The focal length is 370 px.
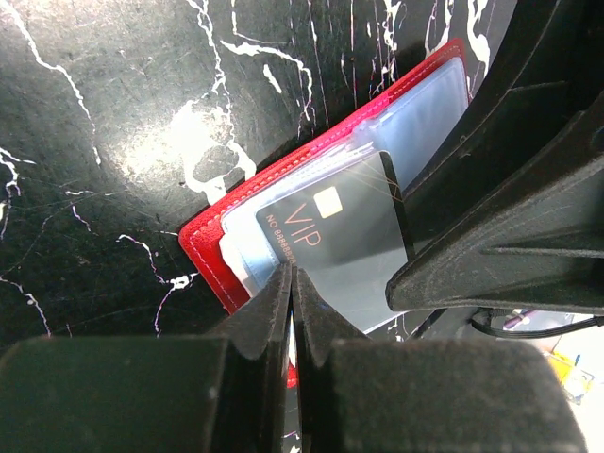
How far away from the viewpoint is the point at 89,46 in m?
0.092

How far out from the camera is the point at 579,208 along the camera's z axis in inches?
4.49

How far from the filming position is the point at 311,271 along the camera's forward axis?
14.5 centimetres

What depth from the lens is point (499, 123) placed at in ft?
0.440

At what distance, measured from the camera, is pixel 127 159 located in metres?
0.106

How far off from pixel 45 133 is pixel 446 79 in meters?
0.156

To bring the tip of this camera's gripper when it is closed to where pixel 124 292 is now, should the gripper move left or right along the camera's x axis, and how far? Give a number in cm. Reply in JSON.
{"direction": "left", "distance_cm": 5.3}

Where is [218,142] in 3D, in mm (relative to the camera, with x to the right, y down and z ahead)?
(-25, -29, 123)

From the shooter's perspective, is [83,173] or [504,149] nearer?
[83,173]

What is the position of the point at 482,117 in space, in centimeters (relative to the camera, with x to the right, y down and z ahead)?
(6.9, -4.1, 13.5)

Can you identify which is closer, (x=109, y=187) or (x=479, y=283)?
(x=109, y=187)

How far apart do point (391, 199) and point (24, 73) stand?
121mm

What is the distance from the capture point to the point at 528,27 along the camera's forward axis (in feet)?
0.420

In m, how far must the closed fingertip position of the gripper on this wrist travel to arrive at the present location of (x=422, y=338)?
0.187

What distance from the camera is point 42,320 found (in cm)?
10.5

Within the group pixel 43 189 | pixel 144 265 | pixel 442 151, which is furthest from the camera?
pixel 442 151

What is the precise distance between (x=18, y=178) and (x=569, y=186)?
0.147 metres

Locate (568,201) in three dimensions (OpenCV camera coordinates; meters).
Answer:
(0.084, -0.009, 0.112)

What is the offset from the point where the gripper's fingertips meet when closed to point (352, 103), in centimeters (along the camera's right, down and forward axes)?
(2.6, -7.1, 0.7)

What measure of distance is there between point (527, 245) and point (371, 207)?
0.054 meters

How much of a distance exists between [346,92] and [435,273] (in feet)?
0.265

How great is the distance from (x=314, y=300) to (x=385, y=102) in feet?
0.307

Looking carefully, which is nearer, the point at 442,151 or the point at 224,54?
the point at 224,54

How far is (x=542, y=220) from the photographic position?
115 millimetres

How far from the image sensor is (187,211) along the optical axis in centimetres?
12.3

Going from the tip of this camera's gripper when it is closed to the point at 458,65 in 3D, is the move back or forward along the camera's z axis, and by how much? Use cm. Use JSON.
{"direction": "forward", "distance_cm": 2.1}

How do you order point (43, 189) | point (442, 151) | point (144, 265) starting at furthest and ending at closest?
point (442, 151) → point (144, 265) → point (43, 189)
